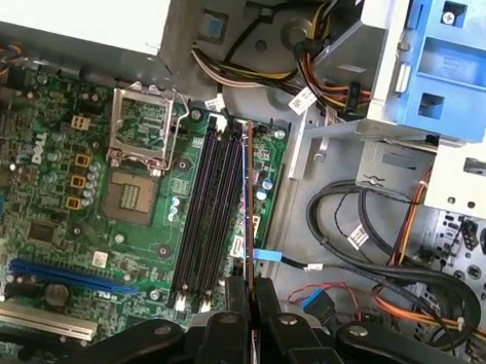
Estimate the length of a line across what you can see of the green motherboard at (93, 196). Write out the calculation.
Real size ≈ 22.0 cm
Endpoints: (70, 346), (111, 89)
Apparent size = √((111 - 70)² + (346 - 89)²) = 260 px
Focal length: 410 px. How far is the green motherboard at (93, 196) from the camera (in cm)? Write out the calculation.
Distance from the camera = focal length × real size / apparent size = 410 × 22.0 / 260 = 34.7 cm
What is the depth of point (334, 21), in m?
0.26
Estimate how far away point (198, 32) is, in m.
0.34
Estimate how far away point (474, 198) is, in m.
0.20
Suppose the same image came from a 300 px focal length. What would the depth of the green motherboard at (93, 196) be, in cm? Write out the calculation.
Distance from the camera = focal length × real size / apparent size = 300 × 22.0 / 260 = 25.4 cm
